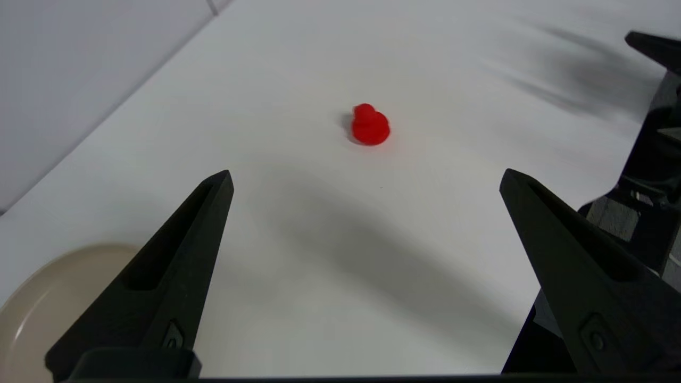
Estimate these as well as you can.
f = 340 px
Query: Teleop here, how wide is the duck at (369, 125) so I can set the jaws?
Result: 48 mm
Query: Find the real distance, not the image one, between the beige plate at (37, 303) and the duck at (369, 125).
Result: 417 mm
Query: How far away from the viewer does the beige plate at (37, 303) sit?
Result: 371 mm
